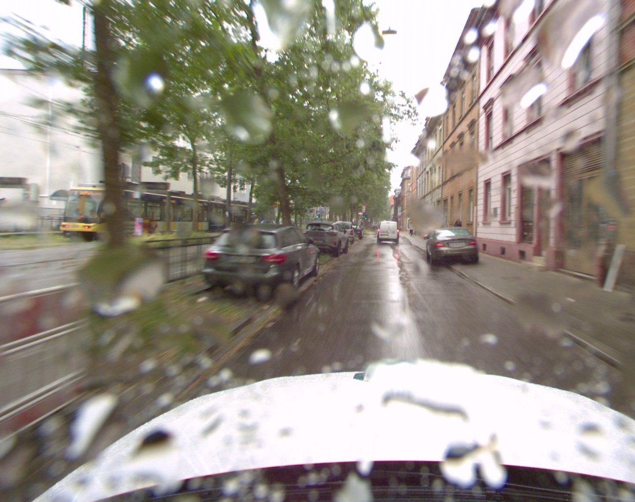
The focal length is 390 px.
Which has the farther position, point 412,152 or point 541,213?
point 412,152

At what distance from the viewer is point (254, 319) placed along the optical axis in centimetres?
662

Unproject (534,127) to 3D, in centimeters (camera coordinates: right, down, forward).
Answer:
(719, -403, 1176)

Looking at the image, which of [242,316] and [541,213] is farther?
[541,213]

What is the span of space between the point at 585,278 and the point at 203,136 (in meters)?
8.75

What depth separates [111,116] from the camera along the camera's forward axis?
5.21 meters

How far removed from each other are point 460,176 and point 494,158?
7604 mm

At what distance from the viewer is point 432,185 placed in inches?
1447

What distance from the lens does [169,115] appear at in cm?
627

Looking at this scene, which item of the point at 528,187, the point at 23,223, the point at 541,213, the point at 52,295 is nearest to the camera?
the point at 52,295

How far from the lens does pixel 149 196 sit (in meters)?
26.1

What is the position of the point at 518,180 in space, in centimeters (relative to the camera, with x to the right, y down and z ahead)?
(738, -252, 1321)

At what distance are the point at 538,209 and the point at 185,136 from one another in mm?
10158

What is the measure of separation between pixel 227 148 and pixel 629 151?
25206mm

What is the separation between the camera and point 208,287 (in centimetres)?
785

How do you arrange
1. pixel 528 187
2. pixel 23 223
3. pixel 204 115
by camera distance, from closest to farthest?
pixel 204 115 < pixel 528 187 < pixel 23 223

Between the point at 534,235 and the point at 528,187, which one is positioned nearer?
the point at 534,235

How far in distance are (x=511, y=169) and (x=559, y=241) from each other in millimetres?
4724

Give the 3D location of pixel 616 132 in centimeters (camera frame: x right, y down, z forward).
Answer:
(628, -244, 719)

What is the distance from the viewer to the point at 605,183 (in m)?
7.60

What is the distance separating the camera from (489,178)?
1700 cm

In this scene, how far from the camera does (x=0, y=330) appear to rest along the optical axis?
2850 millimetres

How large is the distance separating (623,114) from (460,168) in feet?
57.7
